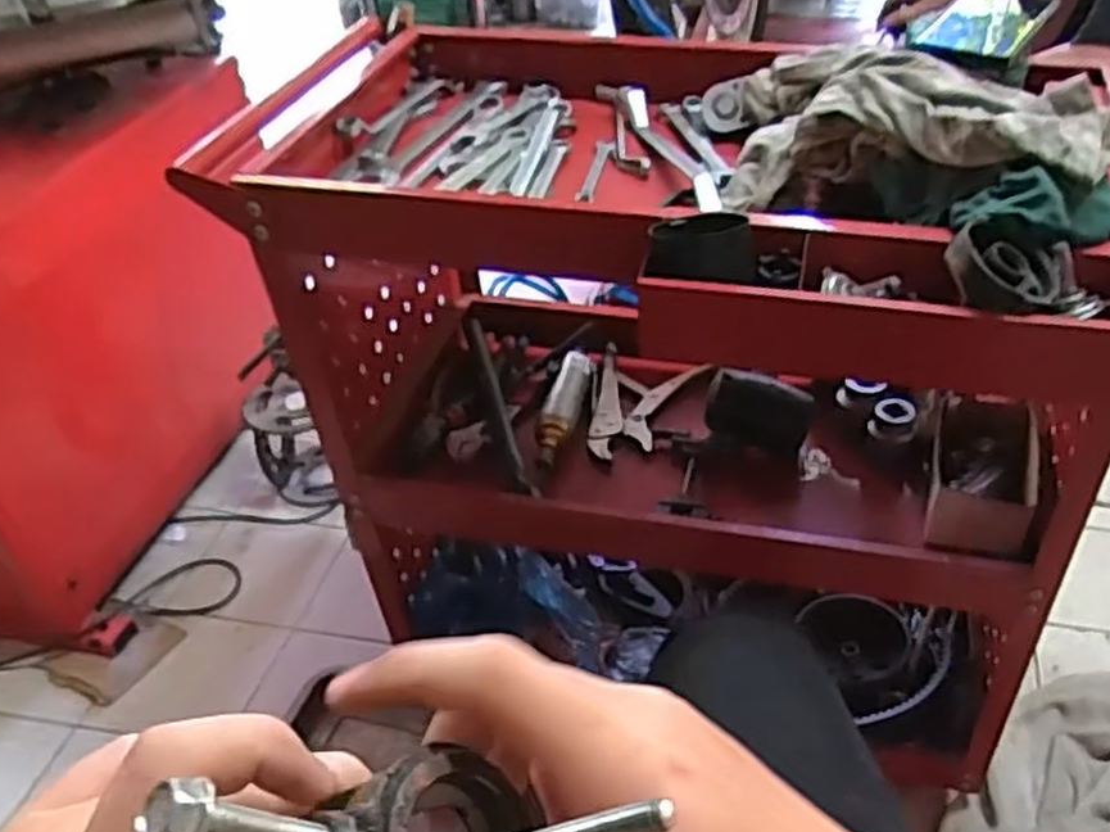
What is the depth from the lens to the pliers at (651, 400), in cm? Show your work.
Opposite edges: (599, 368), (710, 368)
Real size across the view ≈ 12.1 cm
Apparent size = 710 - 599 = 111 px
Focal length ≈ 950 px
Depth = focal length × real size / apparent size = 950 × 12.1 / 111 = 103.6 cm
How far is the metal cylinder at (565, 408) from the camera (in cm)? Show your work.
Opposite edges: (586, 354), (539, 464)
Real size across the view ≈ 12.9 cm
Apparent size = √((586 - 539)² + (464 - 354)²) = 120 px
Depth = focal length × real size / apparent size = 950 × 12.9 / 120 = 102.1 cm
